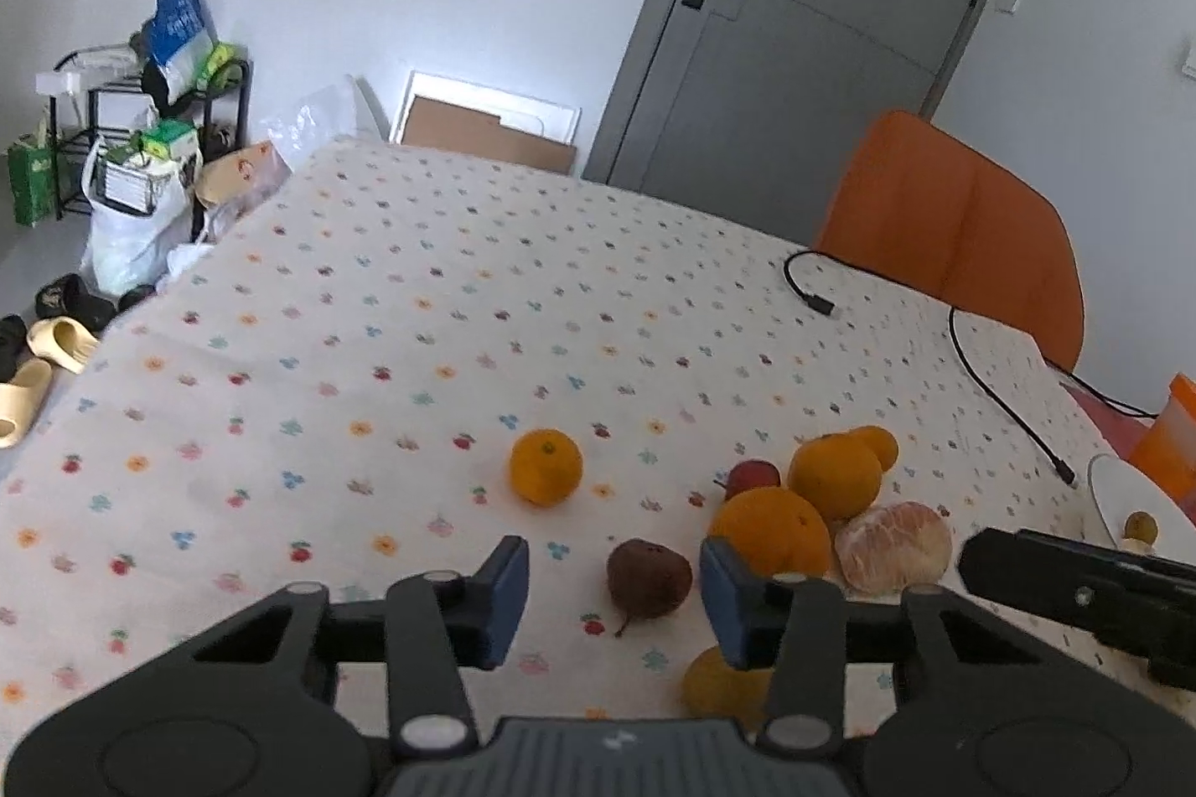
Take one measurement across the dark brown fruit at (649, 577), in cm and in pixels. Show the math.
True span ≈ 2.5 cm
Edges: (641, 538), (658, 618)
Span in the image = √((658 - 641)² + (618 - 538)²) = 82 px
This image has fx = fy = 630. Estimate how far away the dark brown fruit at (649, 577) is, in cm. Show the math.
Distance = focal length × true span / span in the image = 630 × 2.5 / 82 = 19.2 cm
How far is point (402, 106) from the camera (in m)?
1.422
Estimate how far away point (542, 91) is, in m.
1.484
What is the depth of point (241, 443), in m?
0.181
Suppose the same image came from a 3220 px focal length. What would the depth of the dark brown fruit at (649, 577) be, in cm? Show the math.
Distance = focal length × true span / span in the image = 3220 × 2.5 / 82 = 98.2 cm
